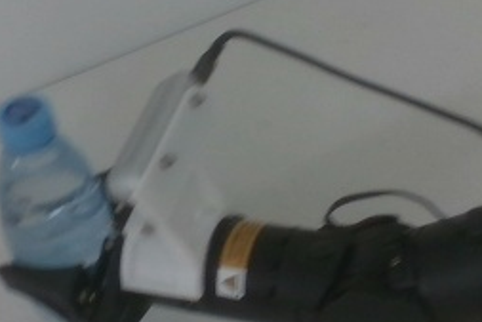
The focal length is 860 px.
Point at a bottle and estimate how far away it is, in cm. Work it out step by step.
Pixel: (50, 199)
Opposite edges: (29, 96), (67, 267)
Size in pixels = √((67 - 29)² + (267 - 96)²) = 175 px
Physical size ≈ 9.8 cm
Depth = focal length · physical size / size in pixels = 860 · 9.8 / 175 = 48.2 cm
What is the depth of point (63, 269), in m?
0.486
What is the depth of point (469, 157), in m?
0.673
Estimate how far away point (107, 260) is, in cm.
48.6
